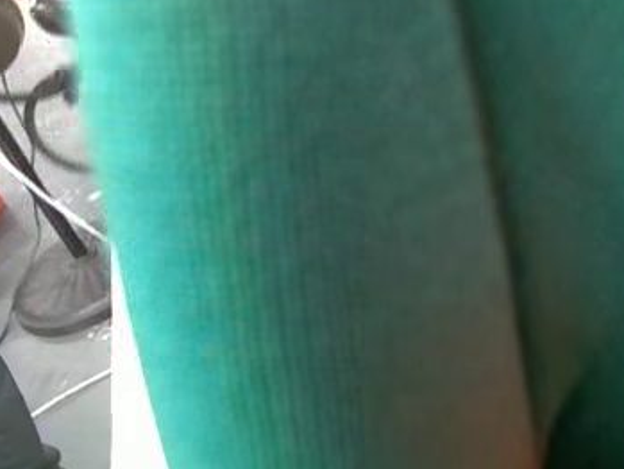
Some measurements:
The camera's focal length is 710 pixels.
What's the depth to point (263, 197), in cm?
Approximately 5.3 centimetres.
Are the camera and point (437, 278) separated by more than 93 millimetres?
No.
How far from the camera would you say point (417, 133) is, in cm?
Approximately 5.4 centimetres.
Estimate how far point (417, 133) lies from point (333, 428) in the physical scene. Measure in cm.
Approximately 2.4 centimetres.
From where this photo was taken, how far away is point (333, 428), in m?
Approximately 0.054 metres.
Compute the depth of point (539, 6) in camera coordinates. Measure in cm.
Approximately 5.6 centimetres.
